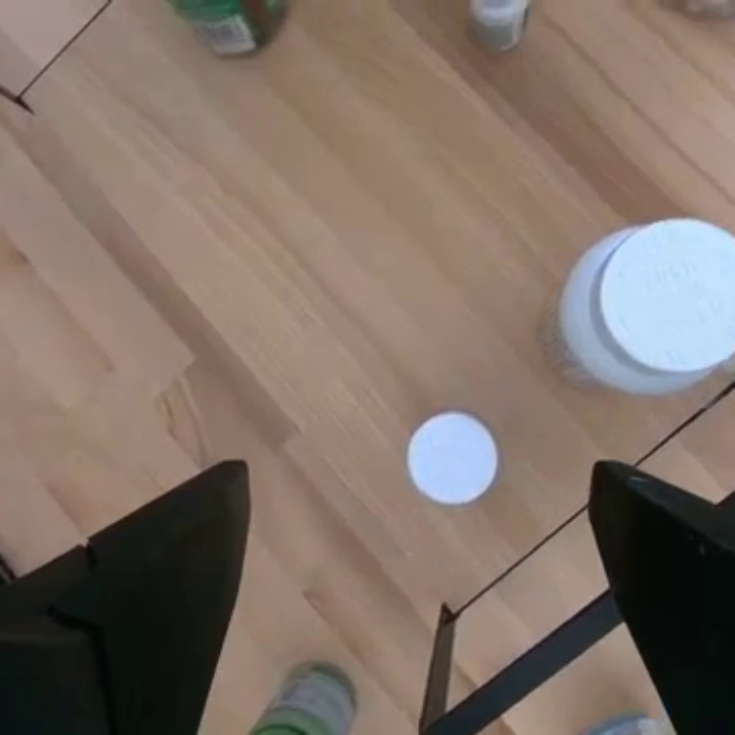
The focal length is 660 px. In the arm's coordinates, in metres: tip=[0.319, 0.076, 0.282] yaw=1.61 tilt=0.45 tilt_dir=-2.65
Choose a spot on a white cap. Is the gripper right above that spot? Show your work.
White cap: at (454, 448)
Spot straight below the gripper: (476, 436)
Error right in the picture ≈ -0.009 m
Error up in the picture ≈ -0.006 m
Picture right, in the arm's axes = (cos(yaw), sin(yaw)) = (cos(1.61), sin(1.61)) = (-0.039, 0.999)
Picture up, in the arm's axes = (-sin(yaw), cos(yaw)) = (-0.999, -0.039)
Move = error right × picture right + error up × picture up = -0.009 × (-0.039, 0.999) + (-0.006) × (-0.999, -0.039) = (0.006, -0.009) m
New position = tip + move = (0.319, 0.076) + (0.006, -0.009) = (0.325, 0.067) m
Length of the move = √(0.006² + (-0.009)²) = 0.011 m
Lined up (within 0.02 m)? 0.011 < 0.02, so yes
